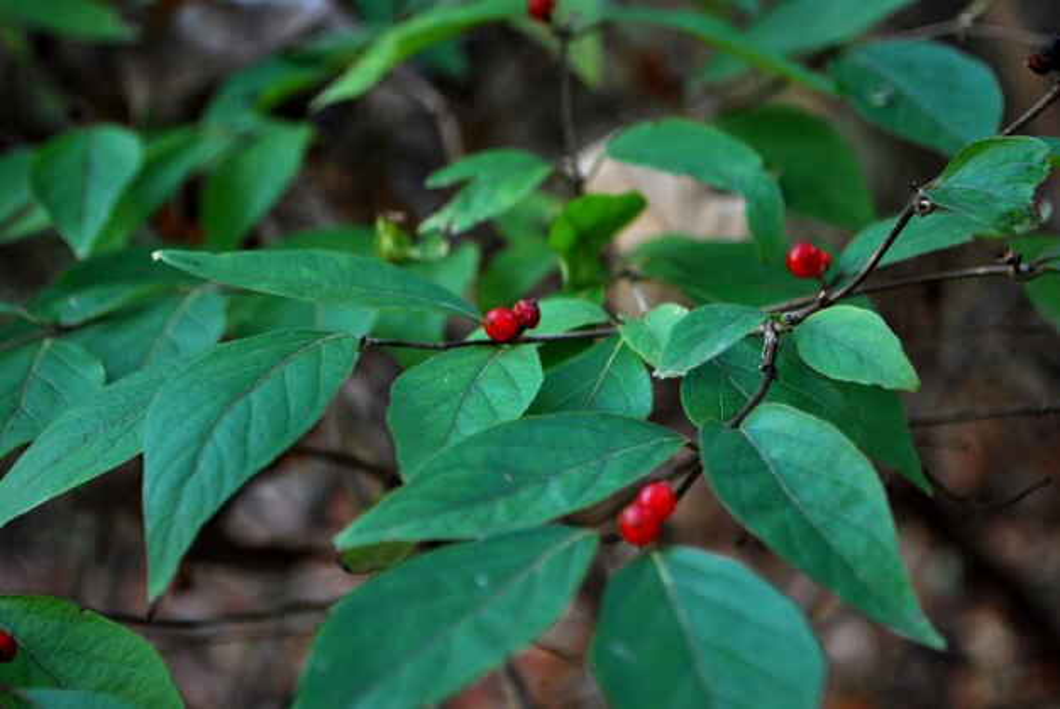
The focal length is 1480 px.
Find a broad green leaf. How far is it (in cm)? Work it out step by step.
Location: (515, 478)
Endpoints: (336, 538), (674, 434)
Size in pixels = sqrt((674 - 336)^2 + (538 - 434)^2) = 354 px
Physical size ≈ 6.0 cm
Depth = focal length * physical size / size in pixels = 1480 * 6.0 / 354 = 25.1 cm
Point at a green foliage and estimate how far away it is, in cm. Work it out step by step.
Location: (817, 510)
Endpoints: (718, 425), (944, 645)
Size in pixels = sqrt((944 - 718)^2 + (645 - 425)^2) = 315 px
Physical size ≈ 5.1 cm
Depth = focal length * physical size / size in pixels = 1480 * 5.1 / 315 = 24.0 cm
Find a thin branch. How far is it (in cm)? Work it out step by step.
Location: (495, 344)
Endpoints: (359, 347), (617, 330)
Size in pixels = sqrt((617 - 359)^2 + (347 - 330)^2) = 259 px
Physical size ≈ 5.4 cm
Depth = focal length * physical size / size in pixels = 1480 * 5.4 / 259 = 30.9 cm
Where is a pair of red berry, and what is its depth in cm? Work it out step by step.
Location: (647, 513)
Endpoints: (627, 540), (668, 484)
Size in pixels = sqrt((668 - 627)^2 + (540 - 484)^2) = 69 px
Physical size ≈ 1.2 cm
Depth = focal length * physical size / size in pixels = 1480 * 1.2 / 69 = 25.7 cm
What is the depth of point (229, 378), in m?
0.270
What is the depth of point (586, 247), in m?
0.373
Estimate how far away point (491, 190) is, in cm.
38.7
